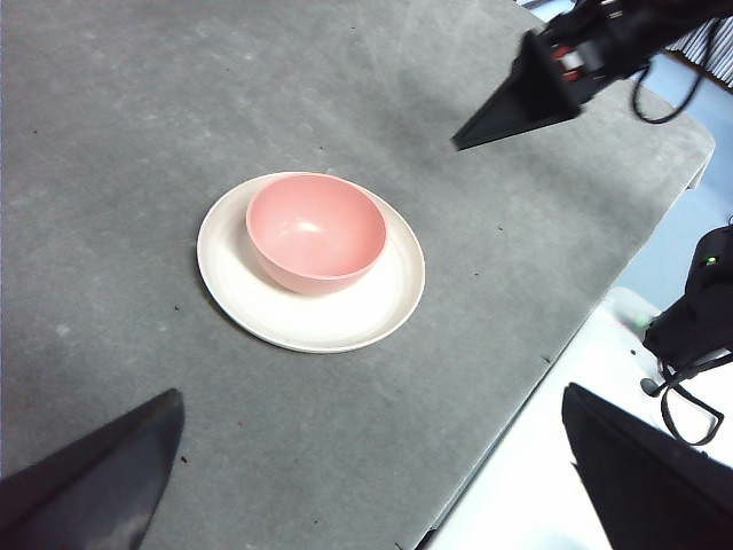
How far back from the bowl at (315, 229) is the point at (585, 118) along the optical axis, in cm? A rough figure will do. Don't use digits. Twenty-seven centimetres.
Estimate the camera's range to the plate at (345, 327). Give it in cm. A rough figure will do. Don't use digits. Forty-four centimetres.
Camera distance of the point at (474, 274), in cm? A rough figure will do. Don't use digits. Fifty-three centimetres.
